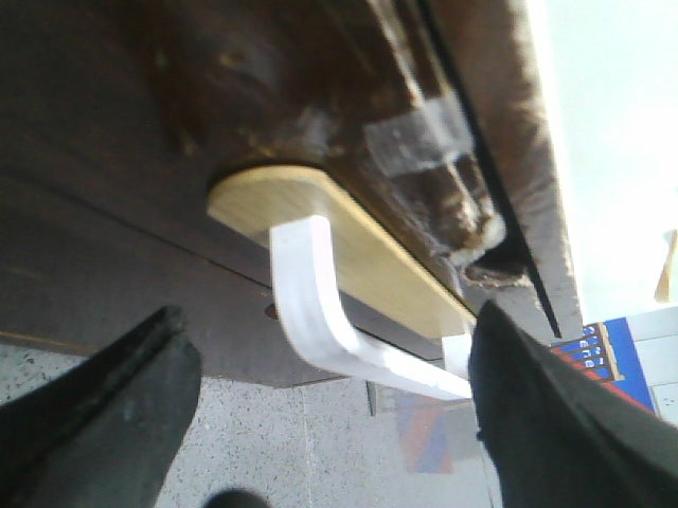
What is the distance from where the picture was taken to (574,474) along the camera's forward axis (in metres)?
0.073

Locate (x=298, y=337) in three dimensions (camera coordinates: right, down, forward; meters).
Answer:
(-0.010, 0.024, 0.119)

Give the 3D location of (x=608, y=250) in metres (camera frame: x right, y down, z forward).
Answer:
(0.099, 0.007, 0.194)

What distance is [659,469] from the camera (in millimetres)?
62

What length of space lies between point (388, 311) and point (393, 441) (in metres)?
0.414

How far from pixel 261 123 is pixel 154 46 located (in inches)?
0.91

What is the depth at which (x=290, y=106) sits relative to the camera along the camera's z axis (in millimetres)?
91

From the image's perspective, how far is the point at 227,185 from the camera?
0.359 feet

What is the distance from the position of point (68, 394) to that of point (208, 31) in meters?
0.056

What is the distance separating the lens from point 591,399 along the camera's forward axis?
0.253 feet

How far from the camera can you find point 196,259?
0.148 m

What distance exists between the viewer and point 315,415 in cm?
42.1

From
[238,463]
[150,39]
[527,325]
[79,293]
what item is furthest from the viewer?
[238,463]

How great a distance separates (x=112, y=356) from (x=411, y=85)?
0.068 meters

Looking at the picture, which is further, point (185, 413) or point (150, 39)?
point (185, 413)

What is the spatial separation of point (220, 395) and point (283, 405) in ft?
0.246

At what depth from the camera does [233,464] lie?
12.41 inches

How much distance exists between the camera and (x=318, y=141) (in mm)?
100

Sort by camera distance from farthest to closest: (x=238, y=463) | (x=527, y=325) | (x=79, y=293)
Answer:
(x=238, y=463), (x=527, y=325), (x=79, y=293)

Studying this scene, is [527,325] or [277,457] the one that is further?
[277,457]

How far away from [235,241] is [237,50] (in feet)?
0.225

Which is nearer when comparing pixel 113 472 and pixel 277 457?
pixel 113 472

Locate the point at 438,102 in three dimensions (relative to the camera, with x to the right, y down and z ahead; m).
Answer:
(0.018, -0.023, 0.095)
